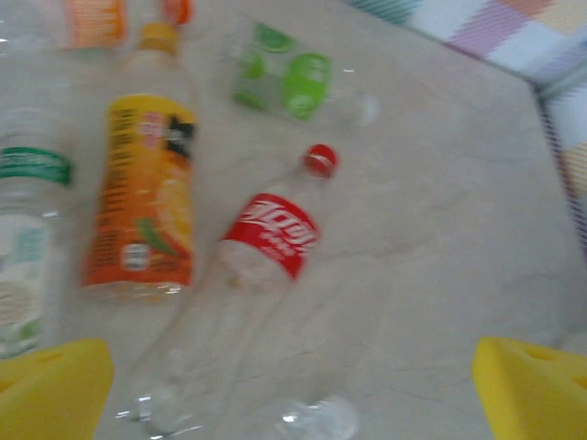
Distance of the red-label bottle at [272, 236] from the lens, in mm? 240mm
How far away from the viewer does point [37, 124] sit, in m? 0.221m
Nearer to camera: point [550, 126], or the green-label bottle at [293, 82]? the green-label bottle at [293, 82]
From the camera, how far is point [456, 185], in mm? 444mm
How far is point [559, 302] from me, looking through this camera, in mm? 461mm
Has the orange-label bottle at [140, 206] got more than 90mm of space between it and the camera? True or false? true
